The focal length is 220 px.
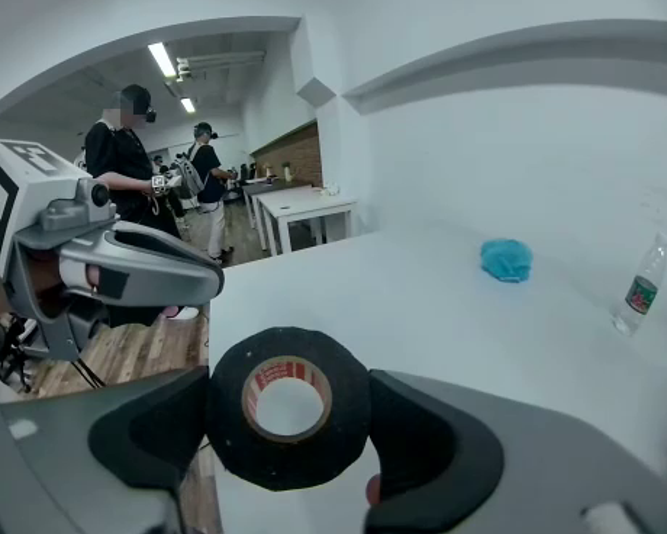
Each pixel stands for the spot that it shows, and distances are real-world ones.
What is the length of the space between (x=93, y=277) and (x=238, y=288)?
466 mm

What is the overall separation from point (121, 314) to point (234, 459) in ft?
0.500

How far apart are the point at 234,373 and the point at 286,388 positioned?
238 millimetres

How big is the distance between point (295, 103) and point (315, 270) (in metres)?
2.358

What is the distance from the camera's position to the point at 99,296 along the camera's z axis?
8.4 cm

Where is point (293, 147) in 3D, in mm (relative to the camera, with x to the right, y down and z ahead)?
(-486, -1597, 2680)

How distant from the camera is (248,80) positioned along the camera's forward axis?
3.352 metres

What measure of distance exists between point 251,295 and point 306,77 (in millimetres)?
1562

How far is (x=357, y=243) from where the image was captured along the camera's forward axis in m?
0.763

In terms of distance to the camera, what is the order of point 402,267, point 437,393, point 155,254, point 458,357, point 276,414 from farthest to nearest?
point 402,267
point 458,357
point 276,414
point 155,254
point 437,393

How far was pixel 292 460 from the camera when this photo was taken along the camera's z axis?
0.070 m

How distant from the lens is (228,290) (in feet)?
1.691

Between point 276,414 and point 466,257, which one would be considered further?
point 466,257

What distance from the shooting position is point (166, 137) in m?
3.901

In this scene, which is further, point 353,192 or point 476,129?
point 353,192

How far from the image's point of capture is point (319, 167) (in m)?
2.249

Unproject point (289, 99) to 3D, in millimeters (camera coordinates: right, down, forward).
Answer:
(-444, -1966, 2173)

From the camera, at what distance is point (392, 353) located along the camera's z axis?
1.142ft

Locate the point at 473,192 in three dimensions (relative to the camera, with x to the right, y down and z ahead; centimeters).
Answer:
(62.5, -32.1, 89.7)

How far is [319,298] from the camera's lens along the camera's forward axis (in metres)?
0.489

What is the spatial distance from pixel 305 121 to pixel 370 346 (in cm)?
234.2

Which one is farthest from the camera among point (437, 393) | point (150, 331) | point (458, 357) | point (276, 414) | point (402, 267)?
point (150, 331)

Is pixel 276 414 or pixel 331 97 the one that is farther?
pixel 331 97
